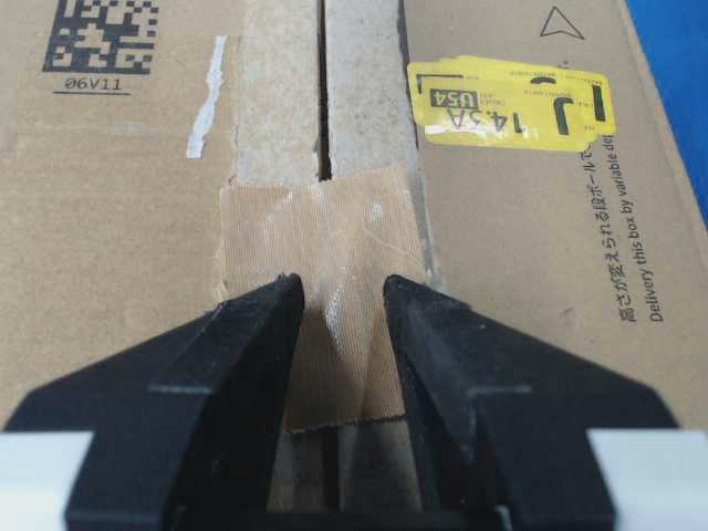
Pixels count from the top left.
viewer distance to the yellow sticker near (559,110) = 21.0 cm
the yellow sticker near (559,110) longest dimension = 6.1 cm
